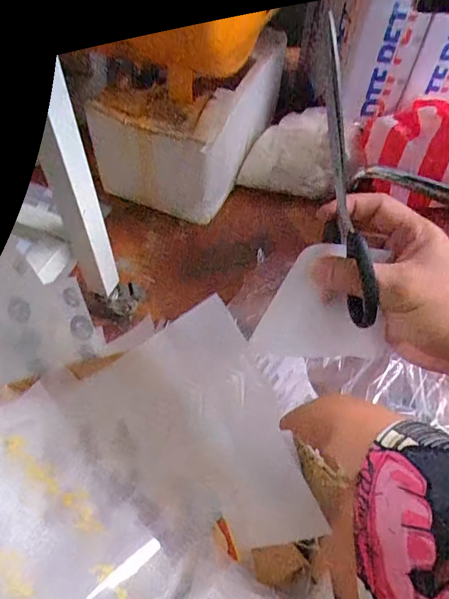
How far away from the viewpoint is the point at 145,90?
0.804 metres

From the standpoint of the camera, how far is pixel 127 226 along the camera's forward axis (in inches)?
41.31

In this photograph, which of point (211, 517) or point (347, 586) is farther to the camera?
point (211, 517)

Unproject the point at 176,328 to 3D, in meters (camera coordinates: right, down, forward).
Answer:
(-0.039, 0.024, 0.365)

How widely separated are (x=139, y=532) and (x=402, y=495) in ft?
0.759

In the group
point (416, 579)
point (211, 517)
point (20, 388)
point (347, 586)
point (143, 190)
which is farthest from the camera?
point (143, 190)

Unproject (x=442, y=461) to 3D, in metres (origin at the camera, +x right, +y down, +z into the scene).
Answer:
(0.178, 0.132, 0.368)

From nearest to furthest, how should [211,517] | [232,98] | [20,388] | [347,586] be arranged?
[347,586], [211,517], [20,388], [232,98]

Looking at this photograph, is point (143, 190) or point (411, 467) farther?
point (143, 190)

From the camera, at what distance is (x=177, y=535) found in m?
0.413

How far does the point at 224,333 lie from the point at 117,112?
0.661 meters

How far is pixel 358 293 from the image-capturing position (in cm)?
28.6

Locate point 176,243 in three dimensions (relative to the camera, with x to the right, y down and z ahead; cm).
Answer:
(-11.2, -13.2, 105.6)

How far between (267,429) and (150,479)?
0.460 ft

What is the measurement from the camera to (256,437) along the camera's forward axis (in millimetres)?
356

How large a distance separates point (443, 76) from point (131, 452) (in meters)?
1.043

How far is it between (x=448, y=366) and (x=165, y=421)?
0.768ft

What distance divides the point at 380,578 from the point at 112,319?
1.961 ft

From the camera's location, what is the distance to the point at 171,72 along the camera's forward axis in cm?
82.5

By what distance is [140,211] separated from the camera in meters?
1.018

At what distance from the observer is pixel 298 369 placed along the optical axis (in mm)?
322

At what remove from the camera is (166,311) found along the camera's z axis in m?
0.872

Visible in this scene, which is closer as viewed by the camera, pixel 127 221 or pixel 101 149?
pixel 101 149
